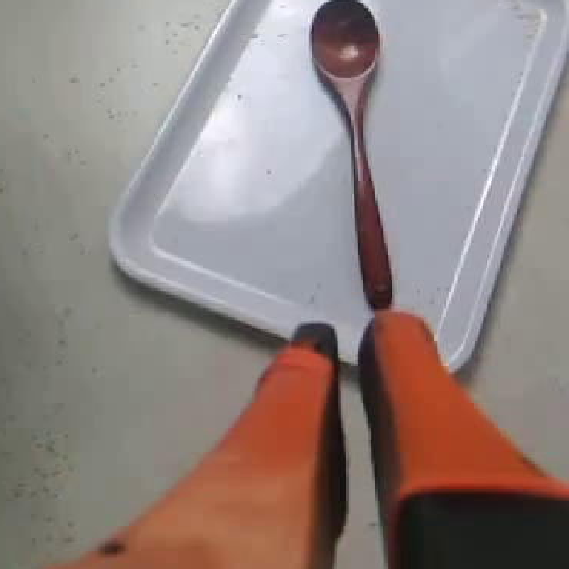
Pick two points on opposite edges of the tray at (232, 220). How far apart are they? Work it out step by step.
Physical span ≈ 20.0 cm
Edge pixels: (184, 84), (521, 191)
Apparent span = √((521 − 184)² + (191 − 84)²) = 354 px
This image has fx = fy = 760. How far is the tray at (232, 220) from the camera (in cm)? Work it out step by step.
Depth = focal length × physical span / apparent span = 760 × 20.0 / 354 = 42.9 cm
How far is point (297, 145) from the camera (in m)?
0.429
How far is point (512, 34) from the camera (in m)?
0.467
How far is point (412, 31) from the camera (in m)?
0.467
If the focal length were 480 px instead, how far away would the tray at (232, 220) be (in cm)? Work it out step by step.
Depth = focal length × physical span / apparent span = 480 × 20.0 / 354 = 27.1 cm
